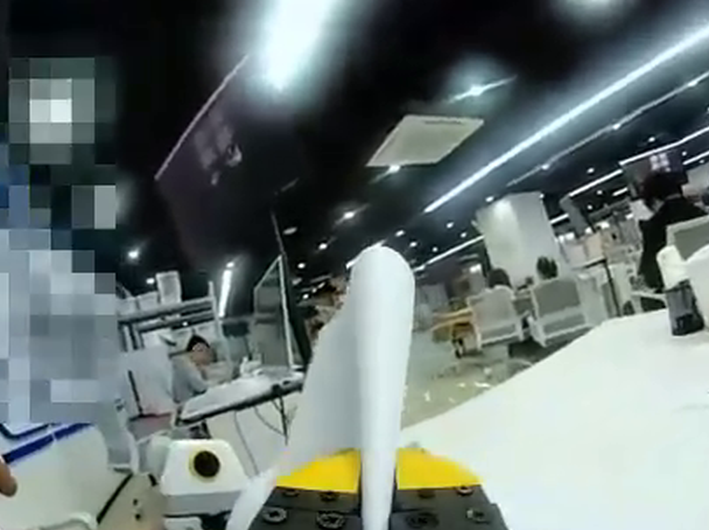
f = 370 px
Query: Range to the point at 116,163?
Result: 2.69 m
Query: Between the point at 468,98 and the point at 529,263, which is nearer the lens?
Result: the point at 468,98
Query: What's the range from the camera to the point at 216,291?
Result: 4.70 m
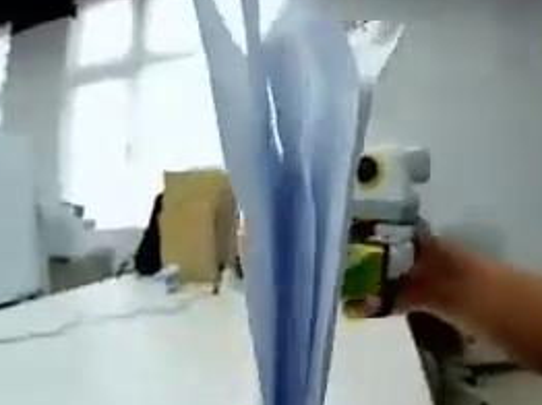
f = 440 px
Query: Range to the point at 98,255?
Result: 2.52 m
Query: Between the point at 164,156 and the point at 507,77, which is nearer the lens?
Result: the point at 507,77
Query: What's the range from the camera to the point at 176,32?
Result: 2.69 m
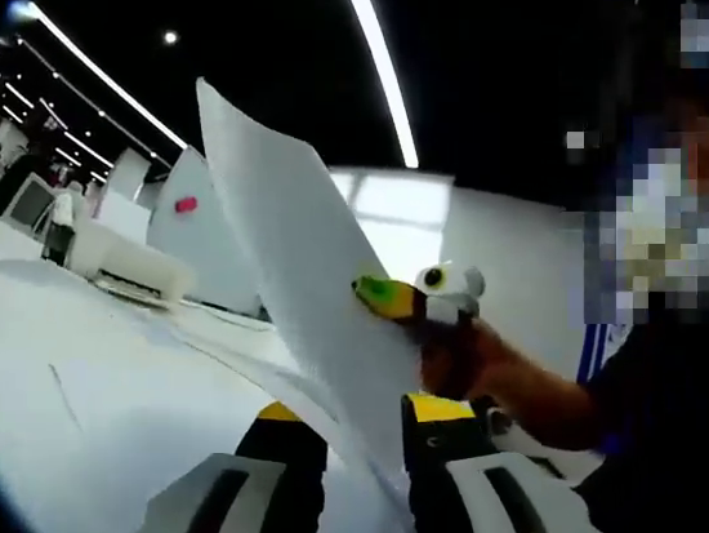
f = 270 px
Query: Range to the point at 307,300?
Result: 0.16 m
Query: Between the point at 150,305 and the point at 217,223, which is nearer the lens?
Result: the point at 150,305
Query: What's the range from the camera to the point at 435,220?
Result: 2.71 m
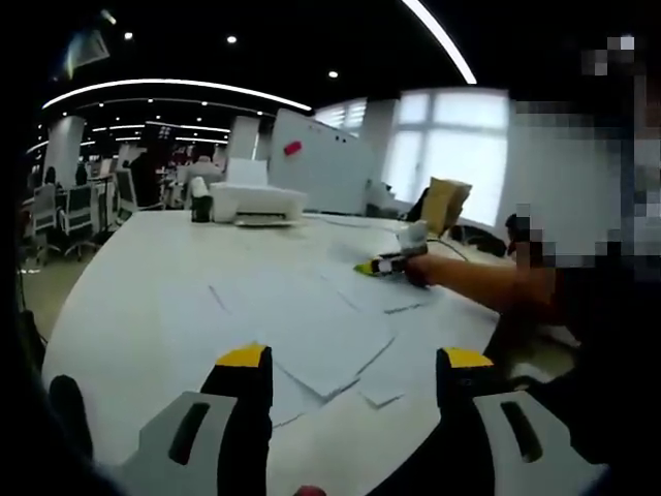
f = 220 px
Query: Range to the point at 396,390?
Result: 0.21 m
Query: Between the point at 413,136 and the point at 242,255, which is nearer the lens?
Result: the point at 242,255
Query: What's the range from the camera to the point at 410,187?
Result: 2.75 m
